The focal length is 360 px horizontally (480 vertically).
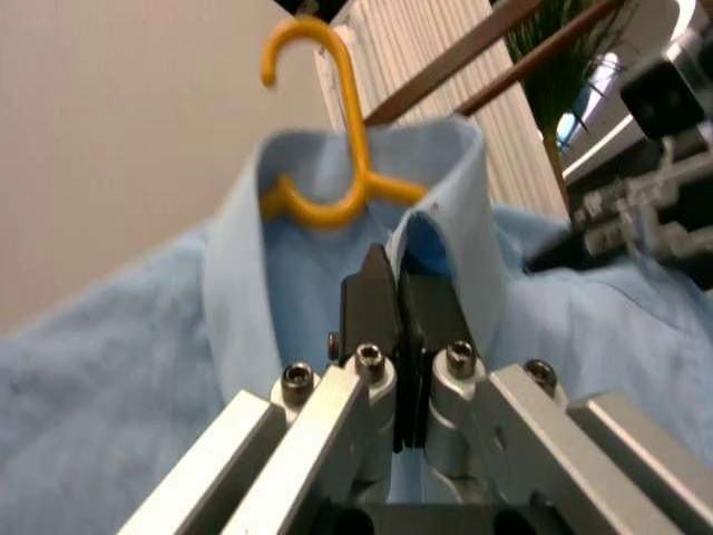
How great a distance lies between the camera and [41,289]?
1.536 feet

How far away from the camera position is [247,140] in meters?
0.87

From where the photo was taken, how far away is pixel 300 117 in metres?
1.09

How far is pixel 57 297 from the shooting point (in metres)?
0.48

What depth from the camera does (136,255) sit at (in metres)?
0.58
